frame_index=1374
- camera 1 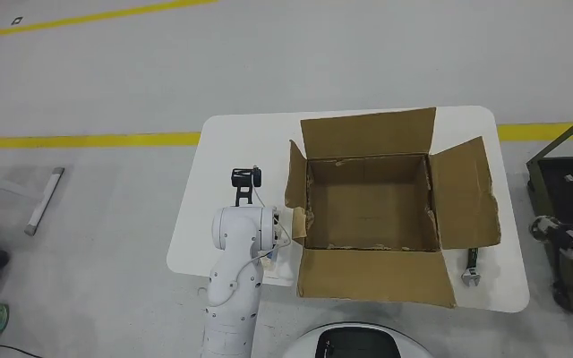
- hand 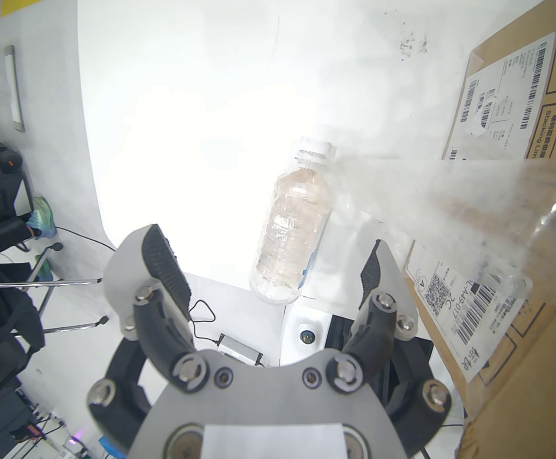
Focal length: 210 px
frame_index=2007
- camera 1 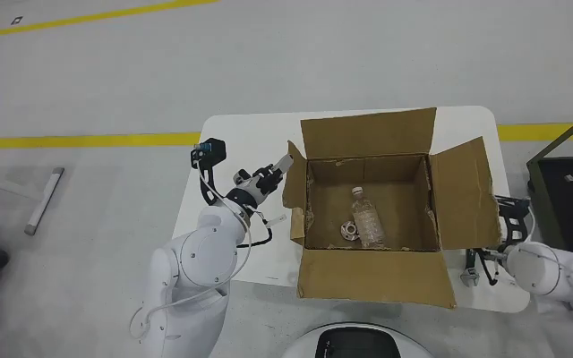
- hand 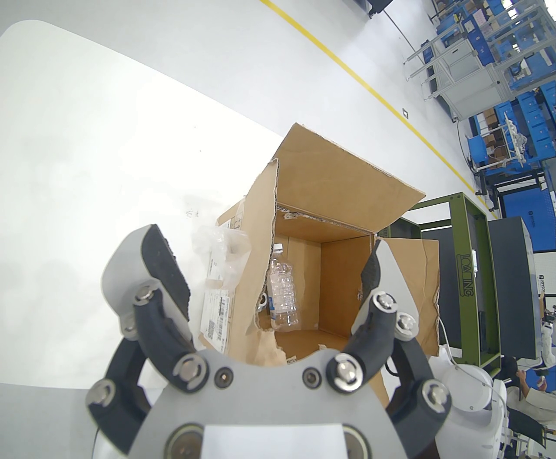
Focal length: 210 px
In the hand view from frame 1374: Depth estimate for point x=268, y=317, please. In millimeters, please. 1163 millimetres
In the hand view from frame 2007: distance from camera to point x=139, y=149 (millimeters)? 381 millimetres
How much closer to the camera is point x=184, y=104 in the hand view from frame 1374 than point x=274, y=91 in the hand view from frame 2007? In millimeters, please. 1189 millimetres
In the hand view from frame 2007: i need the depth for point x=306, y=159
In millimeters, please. 261 millimetres
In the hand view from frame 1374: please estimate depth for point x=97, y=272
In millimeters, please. 1376 millimetres
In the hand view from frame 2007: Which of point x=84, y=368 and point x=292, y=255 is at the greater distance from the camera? point x=292, y=255
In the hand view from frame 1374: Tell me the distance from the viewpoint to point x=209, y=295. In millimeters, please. 1217 millimetres
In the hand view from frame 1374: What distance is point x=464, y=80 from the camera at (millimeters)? 168 millimetres
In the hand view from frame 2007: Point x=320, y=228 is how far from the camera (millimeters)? 434 millimetres
